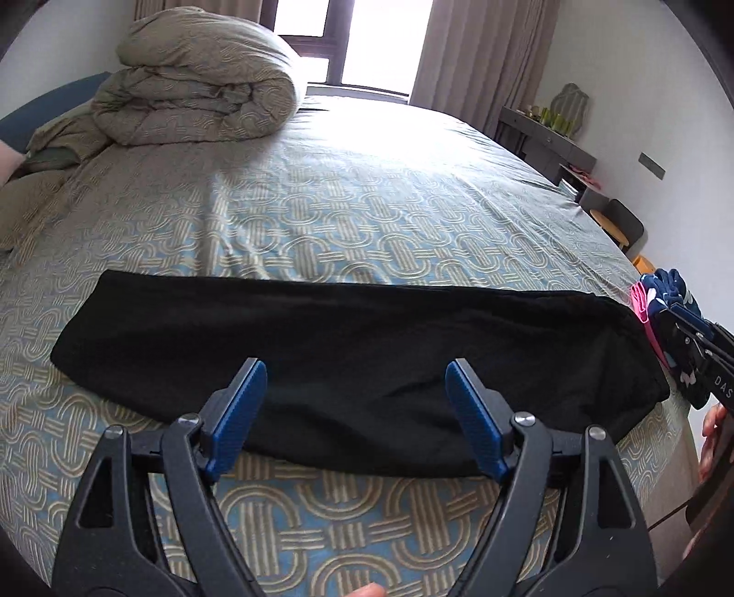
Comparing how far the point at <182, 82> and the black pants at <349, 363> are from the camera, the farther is the point at <182, 82>.
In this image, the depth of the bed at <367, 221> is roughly 41.8 cm.
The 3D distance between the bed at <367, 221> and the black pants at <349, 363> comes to 24.8 cm.
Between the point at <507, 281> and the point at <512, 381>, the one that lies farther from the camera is the point at <507, 281>.
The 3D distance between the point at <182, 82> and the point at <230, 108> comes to 16.9 cm.
